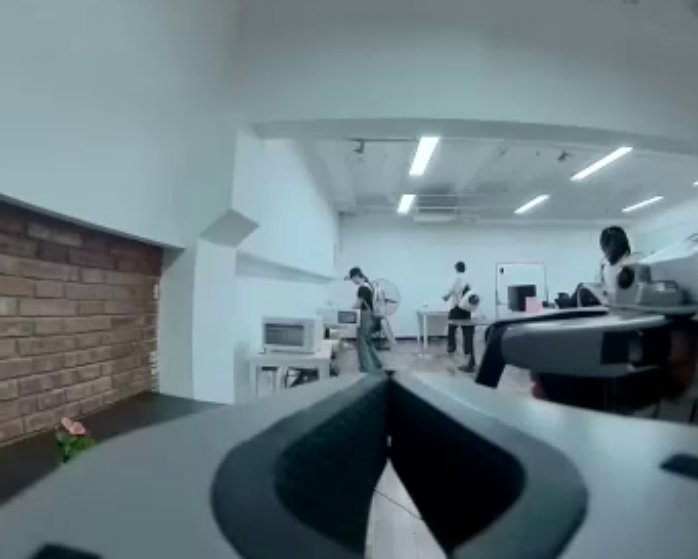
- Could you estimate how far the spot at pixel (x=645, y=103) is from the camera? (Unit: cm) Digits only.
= 132.5
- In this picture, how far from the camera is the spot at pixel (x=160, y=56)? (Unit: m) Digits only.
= 0.976
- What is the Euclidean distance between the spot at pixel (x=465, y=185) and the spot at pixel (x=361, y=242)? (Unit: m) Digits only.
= 1.978
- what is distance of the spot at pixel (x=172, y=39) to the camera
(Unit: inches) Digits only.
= 40.1
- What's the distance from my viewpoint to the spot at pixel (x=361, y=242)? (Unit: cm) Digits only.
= 511.6
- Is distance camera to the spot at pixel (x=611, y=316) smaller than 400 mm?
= yep
